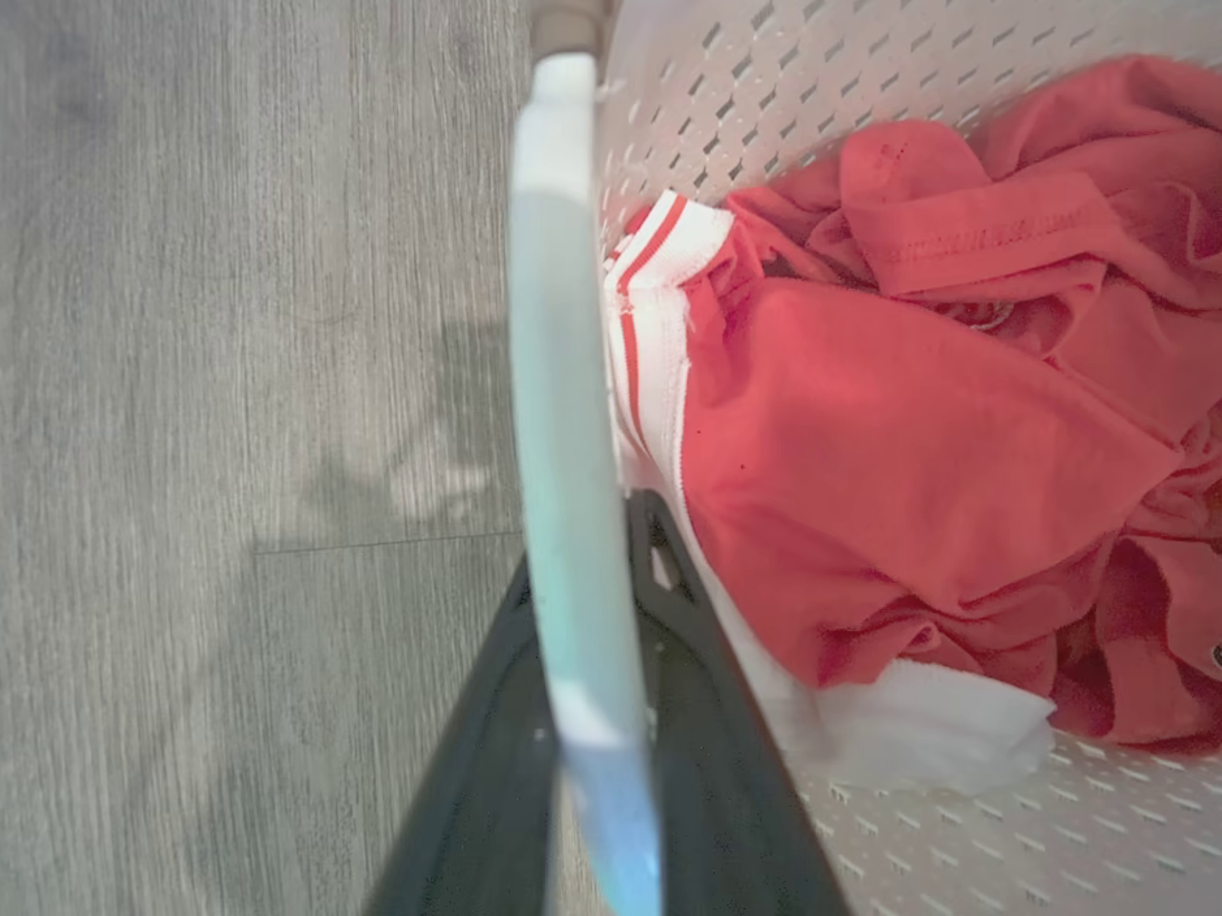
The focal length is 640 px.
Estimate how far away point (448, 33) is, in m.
0.235
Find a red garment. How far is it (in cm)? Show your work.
Pixel: (1019, 504)
Endpoints: (967, 670), (1080, 72)
Size in pixels = sqrt((1080 - 967)^2 + (670 - 72)^2) = 609 px
Real size ≈ 18.3 cm
Distance = focal length * real size / size in pixels = 640 * 18.3 / 609 = 19.2 cm
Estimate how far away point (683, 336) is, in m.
0.173
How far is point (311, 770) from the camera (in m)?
0.215
